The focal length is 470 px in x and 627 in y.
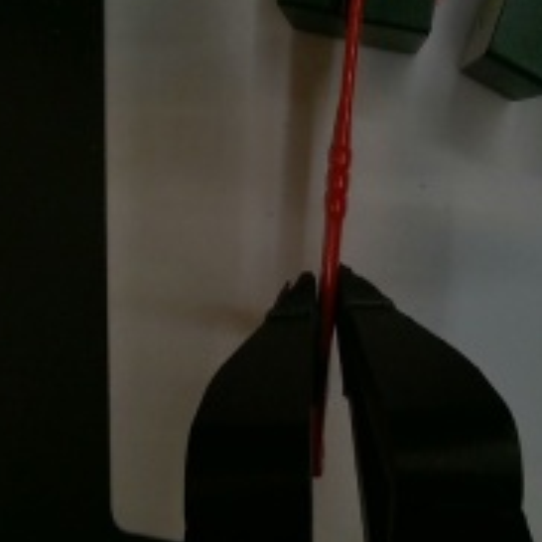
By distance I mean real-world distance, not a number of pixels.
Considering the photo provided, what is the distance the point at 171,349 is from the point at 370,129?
102 millimetres

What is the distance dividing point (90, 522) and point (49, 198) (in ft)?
0.358

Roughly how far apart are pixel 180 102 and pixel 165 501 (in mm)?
126

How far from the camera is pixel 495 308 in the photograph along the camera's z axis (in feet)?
0.529

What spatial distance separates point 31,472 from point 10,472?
0.42 inches

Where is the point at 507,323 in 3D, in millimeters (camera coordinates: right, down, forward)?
(84, 14, 161)

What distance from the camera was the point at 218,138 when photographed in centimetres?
17.2

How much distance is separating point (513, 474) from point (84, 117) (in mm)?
170

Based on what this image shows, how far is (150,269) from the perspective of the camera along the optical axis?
187 millimetres

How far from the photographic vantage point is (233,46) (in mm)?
164

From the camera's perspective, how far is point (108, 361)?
199 mm

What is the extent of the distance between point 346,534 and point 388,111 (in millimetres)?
127

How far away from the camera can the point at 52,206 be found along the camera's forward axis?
0.627 ft

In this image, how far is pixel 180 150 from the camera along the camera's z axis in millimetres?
175

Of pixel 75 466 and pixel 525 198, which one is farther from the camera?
pixel 75 466

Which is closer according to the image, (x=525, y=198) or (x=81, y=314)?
(x=525, y=198)

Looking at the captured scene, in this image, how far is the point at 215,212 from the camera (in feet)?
0.581

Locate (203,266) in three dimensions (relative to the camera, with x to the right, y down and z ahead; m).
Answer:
(-0.026, -0.001, 0.182)

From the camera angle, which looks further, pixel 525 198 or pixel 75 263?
pixel 75 263

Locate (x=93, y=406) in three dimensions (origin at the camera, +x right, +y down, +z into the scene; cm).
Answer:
(-7.5, 4.3, 20.4)

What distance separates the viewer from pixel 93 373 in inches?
7.93
